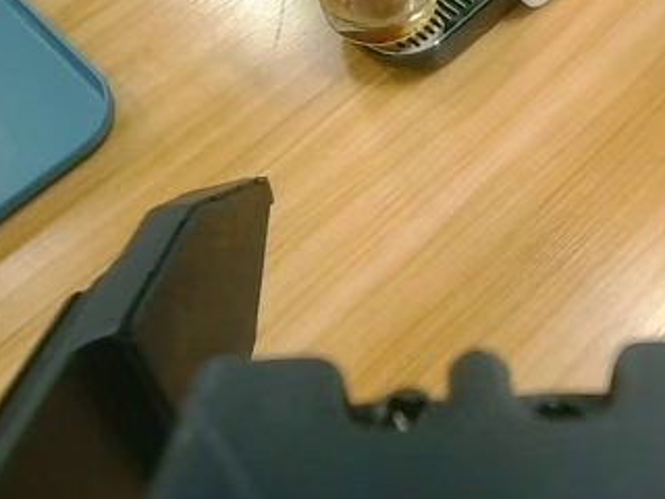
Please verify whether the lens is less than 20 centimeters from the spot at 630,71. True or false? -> false
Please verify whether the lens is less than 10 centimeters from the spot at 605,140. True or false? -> false
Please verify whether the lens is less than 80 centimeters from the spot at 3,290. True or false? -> true
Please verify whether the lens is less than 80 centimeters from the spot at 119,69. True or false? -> true
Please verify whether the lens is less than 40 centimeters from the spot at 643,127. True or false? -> true
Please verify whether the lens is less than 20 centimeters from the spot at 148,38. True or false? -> false
